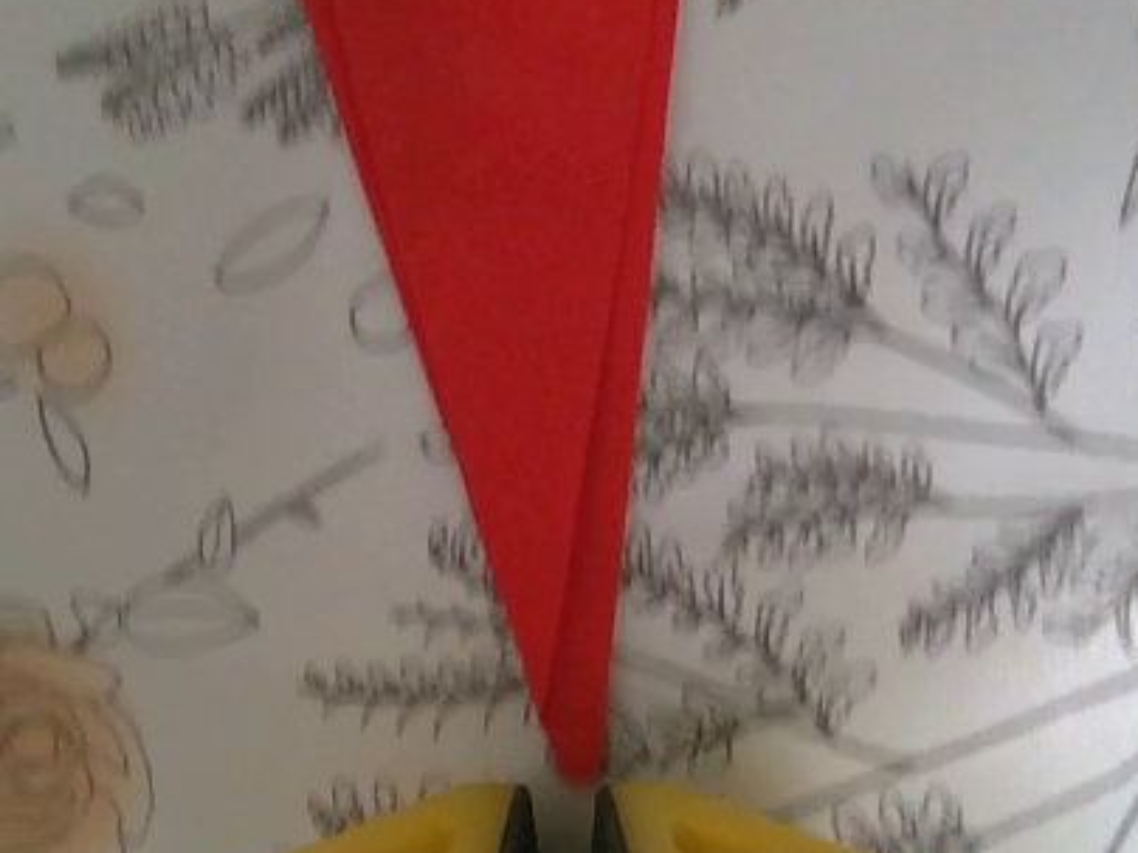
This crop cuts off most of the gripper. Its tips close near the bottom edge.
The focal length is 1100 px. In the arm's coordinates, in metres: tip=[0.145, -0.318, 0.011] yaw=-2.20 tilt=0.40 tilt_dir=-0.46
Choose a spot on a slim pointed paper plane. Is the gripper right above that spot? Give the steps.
Slim pointed paper plane: at (483, 184)
Spot straight below the gripper: (571, 834)
Offset right in the image ≈ -0.006 m
Offset up in the image ≈ 0.055 m
Image right, in the arm's axes = (cos(yaw), sin(yaw)) = (cos(-2.20), sin(-2.20)) = (-0.589, -0.808)
Image up, in the arm's axes = (-sin(yaw), cos(yaw)) = (0.808, -0.589)
Move = offset right × image right + offset up × image up = -0.006 × (-0.589, -0.808) + 0.055 × (0.808, -0.589) = (0.048, -0.028) m
New position = tip + move = (0.145, -0.318) + (0.048, -0.028) = (0.193, -0.346) m
Length of the move = √(0.048² + (-0.028)²) = 0.056 m
Lined up (within 0.02 m)? 0.056 ≥ 0.02, so no
